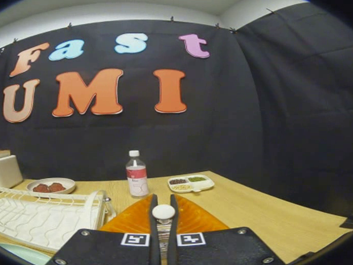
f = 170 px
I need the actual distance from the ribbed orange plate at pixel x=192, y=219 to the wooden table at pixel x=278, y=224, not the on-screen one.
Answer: 32.3 cm
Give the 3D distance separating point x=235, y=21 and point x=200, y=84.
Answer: Approximately 80.2 cm.
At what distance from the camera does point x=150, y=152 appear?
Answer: 75.7 cm from the camera.
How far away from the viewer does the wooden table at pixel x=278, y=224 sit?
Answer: 26.3 cm or so.
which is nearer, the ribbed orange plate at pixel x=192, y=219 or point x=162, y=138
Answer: That would be the ribbed orange plate at pixel x=192, y=219.
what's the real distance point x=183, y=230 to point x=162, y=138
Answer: Around 70.3 cm, point to point.
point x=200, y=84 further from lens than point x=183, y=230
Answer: yes
